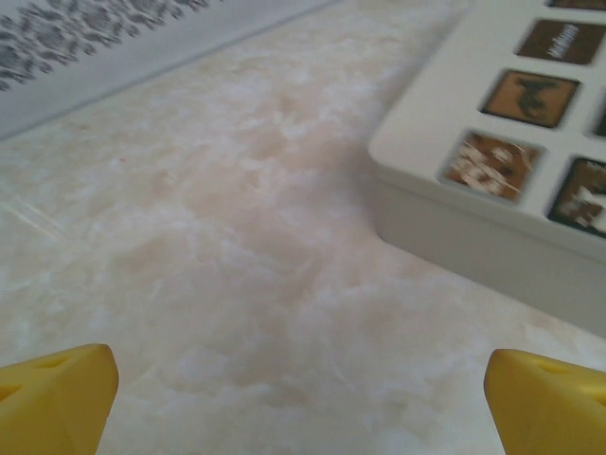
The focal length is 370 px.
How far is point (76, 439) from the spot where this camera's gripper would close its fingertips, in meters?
0.052

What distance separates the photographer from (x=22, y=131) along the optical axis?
48.3 cm

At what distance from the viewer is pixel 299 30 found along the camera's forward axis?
447 millimetres

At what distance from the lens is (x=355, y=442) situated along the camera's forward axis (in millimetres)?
201

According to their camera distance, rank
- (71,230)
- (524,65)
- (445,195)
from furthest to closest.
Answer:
(71,230) > (524,65) > (445,195)

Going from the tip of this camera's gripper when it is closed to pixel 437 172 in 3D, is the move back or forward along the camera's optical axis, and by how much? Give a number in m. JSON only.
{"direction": "forward", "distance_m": 0.089}

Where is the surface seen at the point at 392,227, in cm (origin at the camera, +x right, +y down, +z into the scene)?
(6.2, -0.2, 24.1)

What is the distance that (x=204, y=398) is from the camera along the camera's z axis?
23.4 cm

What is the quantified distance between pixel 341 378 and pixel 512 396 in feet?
0.487

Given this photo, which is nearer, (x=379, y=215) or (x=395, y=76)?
(x=379, y=215)

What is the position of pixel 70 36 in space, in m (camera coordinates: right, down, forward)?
(-0.274, -0.235, 0.447)

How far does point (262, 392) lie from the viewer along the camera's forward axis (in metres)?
0.228

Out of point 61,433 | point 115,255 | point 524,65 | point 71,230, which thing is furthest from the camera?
point 71,230

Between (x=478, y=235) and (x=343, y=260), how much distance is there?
96 mm

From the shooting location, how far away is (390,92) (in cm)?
34.9

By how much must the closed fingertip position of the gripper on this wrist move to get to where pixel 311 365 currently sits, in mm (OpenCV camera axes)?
(8, 49, 136)

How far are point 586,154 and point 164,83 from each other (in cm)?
43.7

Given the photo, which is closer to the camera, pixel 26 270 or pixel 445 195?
pixel 445 195

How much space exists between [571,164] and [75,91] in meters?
0.554

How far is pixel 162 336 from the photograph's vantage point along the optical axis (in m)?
0.265

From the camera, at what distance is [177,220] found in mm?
324

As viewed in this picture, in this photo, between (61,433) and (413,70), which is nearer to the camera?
(61,433)

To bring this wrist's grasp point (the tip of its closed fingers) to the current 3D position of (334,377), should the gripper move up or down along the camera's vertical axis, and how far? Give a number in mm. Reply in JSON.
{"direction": "down", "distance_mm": 54}

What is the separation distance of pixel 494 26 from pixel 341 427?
0.260 metres

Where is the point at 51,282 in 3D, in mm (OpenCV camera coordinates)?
(-213, 45, 320)

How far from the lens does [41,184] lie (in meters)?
0.403

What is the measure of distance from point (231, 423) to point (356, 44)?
0.382 meters
